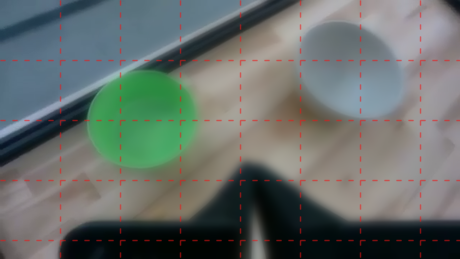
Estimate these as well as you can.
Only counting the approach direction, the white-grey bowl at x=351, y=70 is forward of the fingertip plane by 0.298 m.
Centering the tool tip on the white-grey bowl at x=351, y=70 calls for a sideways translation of 0.185 m right.
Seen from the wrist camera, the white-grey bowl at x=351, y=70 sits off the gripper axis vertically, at 0.022 m up.
